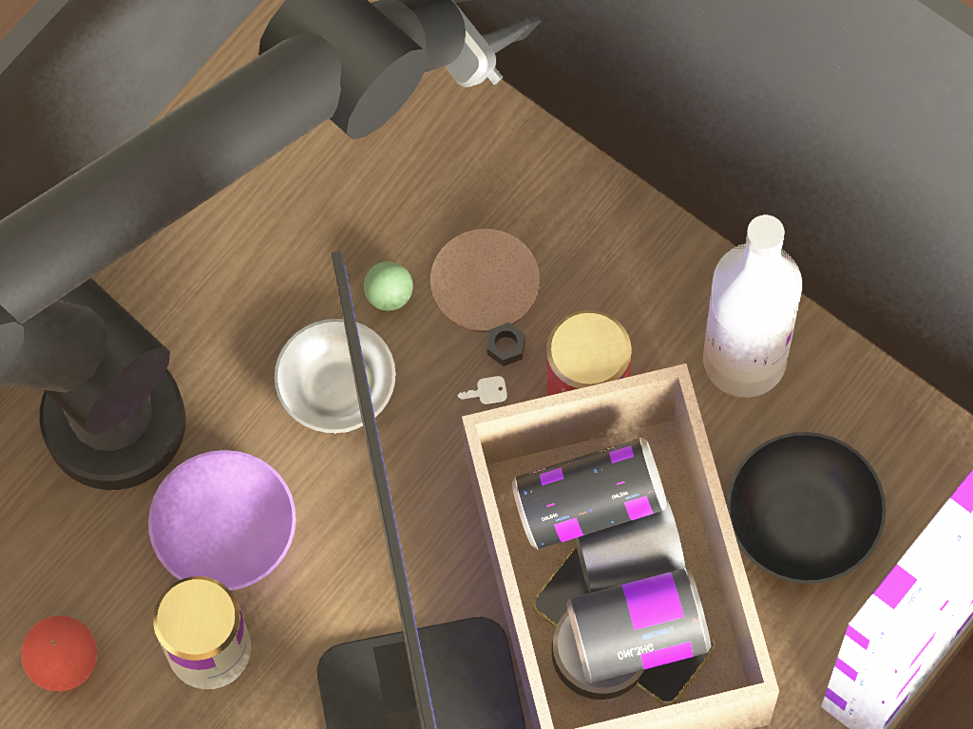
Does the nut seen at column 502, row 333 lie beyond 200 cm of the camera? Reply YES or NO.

YES.

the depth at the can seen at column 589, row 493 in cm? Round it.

It's about 266 cm away.

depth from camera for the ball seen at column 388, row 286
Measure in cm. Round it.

281 cm from the camera.

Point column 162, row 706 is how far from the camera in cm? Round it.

I'd say 272 cm.

